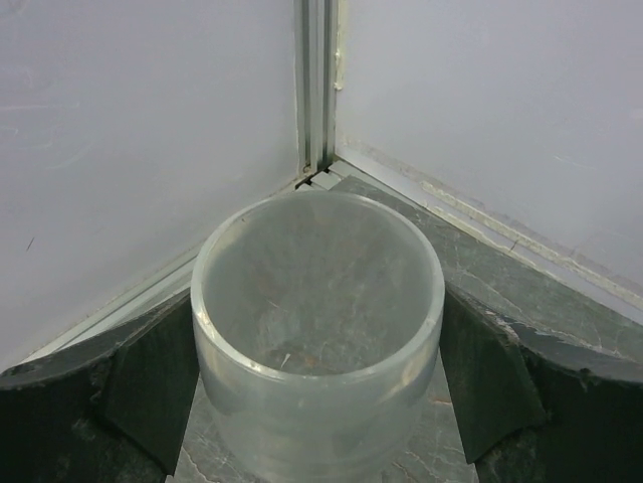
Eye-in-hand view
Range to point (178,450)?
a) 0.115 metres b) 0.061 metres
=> a
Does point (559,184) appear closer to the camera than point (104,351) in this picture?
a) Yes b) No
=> b
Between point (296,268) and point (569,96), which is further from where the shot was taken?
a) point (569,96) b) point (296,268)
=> a
